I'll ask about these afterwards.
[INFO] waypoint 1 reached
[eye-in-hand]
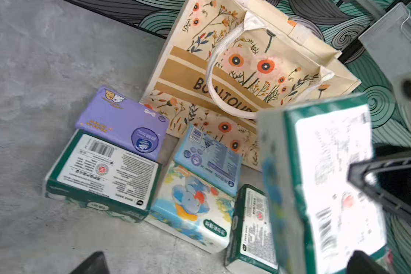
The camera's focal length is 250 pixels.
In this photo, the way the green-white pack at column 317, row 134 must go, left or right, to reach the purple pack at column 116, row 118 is left.
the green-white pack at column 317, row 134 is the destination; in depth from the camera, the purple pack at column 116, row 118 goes closer
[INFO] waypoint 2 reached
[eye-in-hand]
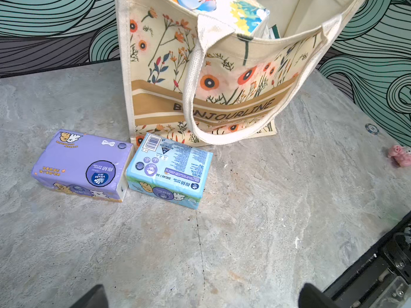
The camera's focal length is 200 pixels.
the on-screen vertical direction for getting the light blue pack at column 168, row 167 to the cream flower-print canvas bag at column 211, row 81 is up
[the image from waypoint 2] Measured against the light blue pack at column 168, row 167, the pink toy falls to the right in the image.
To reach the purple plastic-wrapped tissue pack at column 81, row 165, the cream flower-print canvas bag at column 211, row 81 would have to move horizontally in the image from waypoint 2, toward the left.
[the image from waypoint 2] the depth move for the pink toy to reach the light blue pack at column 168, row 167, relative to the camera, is closer
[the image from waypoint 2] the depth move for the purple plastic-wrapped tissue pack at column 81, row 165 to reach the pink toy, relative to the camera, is farther
